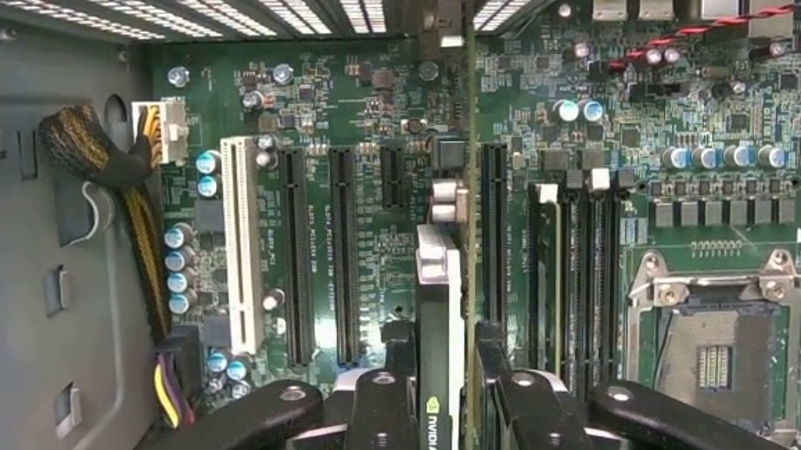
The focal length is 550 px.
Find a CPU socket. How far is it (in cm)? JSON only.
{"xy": [714, 349], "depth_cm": 23.2}
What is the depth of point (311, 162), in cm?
22.2
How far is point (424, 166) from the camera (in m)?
0.223
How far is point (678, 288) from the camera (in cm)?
22.7
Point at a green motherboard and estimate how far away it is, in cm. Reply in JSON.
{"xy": [362, 107], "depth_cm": 22.1}
